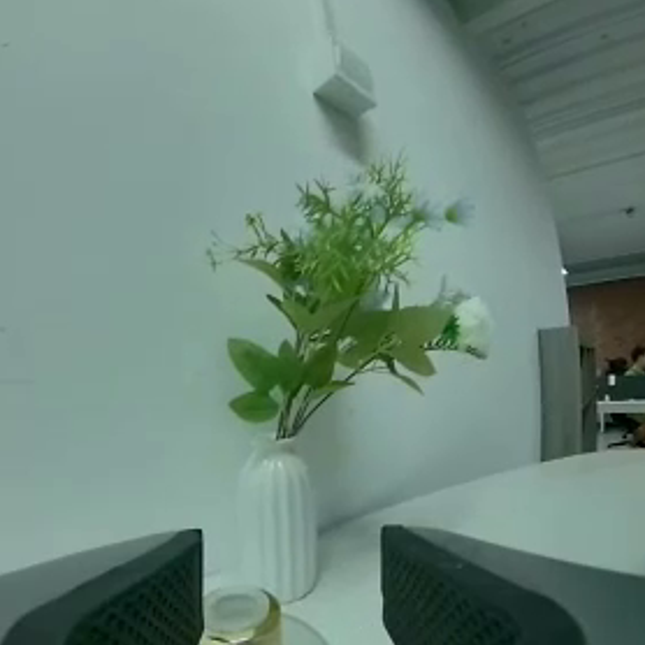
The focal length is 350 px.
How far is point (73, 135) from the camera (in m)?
0.23
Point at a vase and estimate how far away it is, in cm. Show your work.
Position in the image: (277, 499)
Endpoints: (240, 521), (314, 518)
Size in pixels = √((314 - 240)² + (521 - 518)²) = 74 px
True size ≈ 5.6 cm
Distance = focal length × true size / size in pixels = 350 × 5.6 / 74 = 26.5 cm
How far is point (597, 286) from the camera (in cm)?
424.0
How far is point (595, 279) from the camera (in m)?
4.12
